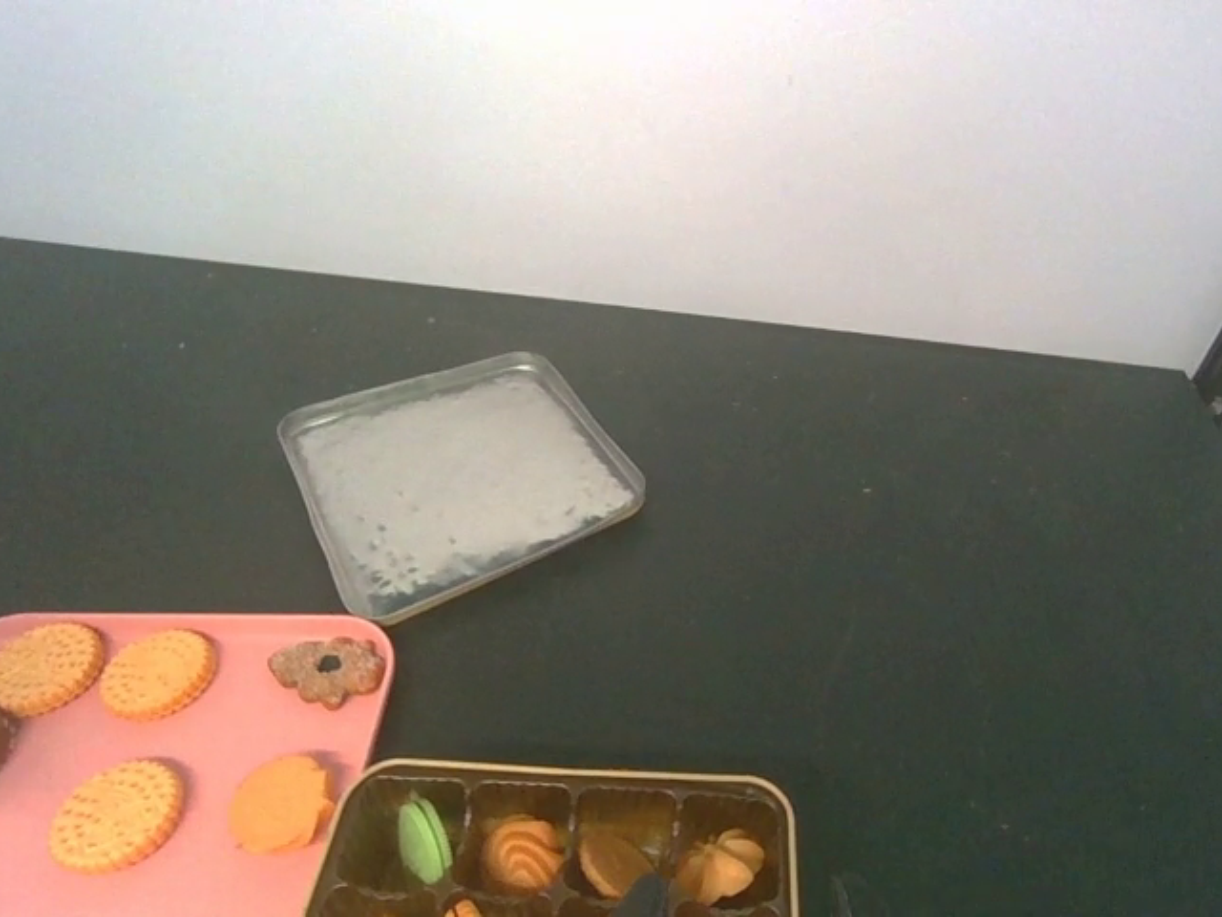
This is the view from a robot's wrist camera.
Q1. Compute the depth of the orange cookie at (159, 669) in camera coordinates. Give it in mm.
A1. 400 millimetres.

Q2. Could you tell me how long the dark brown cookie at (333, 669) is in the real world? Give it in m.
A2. 0.051 metres.

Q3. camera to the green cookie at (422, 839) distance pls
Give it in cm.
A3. 32.2 centimetres.

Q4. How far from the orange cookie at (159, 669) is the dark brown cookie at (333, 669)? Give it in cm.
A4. 8.1 centimetres.

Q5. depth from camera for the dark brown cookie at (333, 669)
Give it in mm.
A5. 412 millimetres.

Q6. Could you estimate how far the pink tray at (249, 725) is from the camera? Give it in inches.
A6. 15.5 inches.

